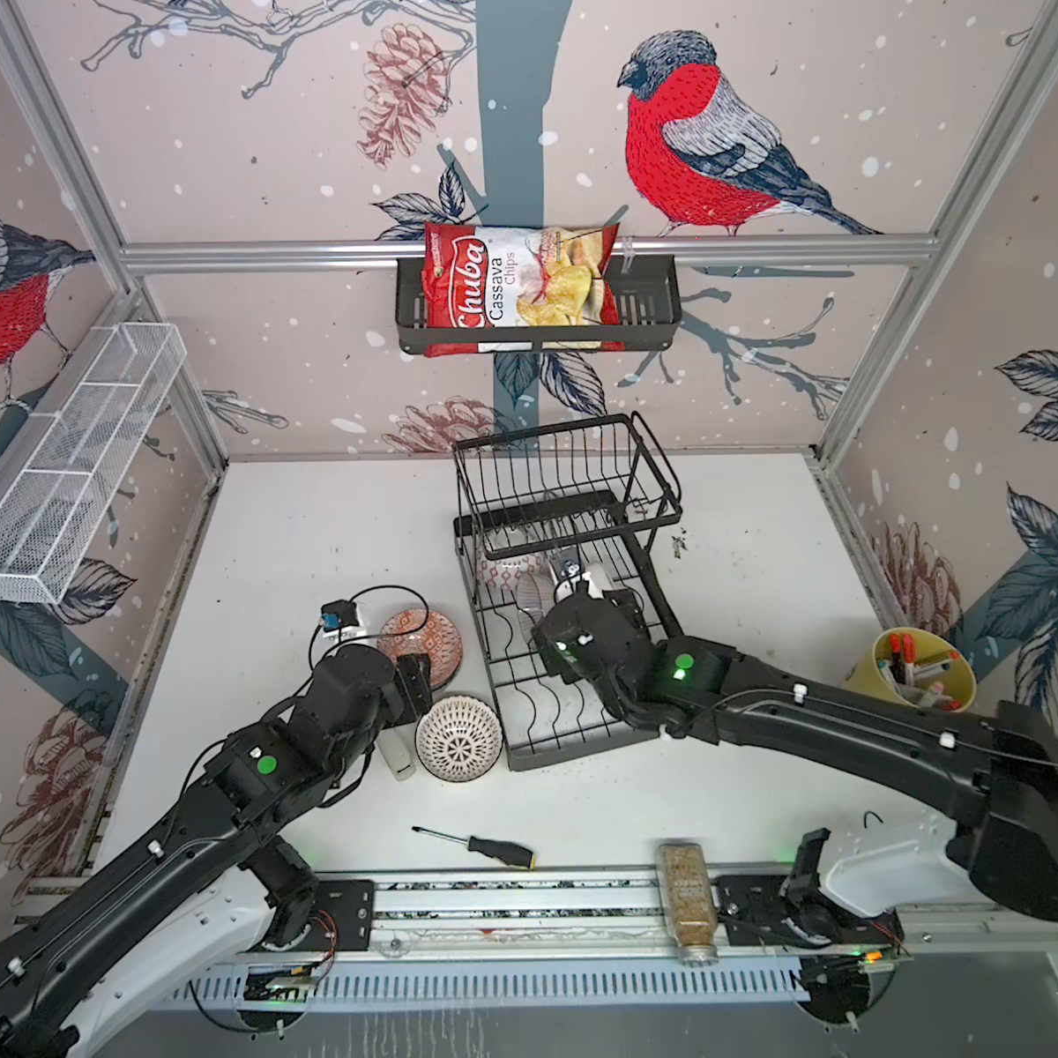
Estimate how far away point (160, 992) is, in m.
0.537
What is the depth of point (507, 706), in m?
0.913
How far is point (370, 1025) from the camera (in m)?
0.684
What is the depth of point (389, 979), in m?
0.714
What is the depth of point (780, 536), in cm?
111.2
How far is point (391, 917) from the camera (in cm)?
75.8
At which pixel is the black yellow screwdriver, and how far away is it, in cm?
(516, 854), 77.6 cm
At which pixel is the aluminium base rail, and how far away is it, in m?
(584, 935), 0.737 m
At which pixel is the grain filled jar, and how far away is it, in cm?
(684, 875), 73.1 cm
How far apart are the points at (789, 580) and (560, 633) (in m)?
0.639
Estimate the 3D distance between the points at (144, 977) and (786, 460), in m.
1.203
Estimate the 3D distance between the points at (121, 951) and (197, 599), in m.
0.647
